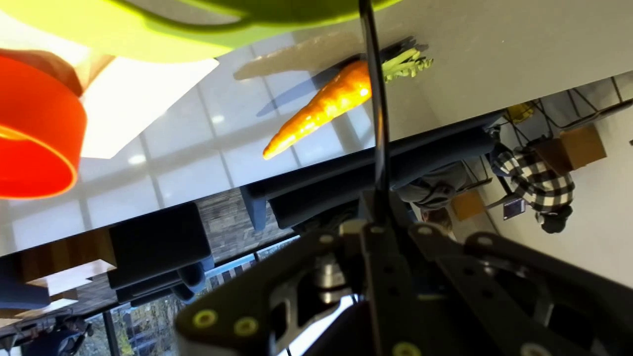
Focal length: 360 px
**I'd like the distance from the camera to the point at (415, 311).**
About 80 millimeters from the camera.

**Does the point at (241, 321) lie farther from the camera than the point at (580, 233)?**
no

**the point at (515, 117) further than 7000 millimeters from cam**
no

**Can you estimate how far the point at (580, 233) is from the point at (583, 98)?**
I get 1394 millimeters.

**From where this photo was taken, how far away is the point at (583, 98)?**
3340 millimeters or so.

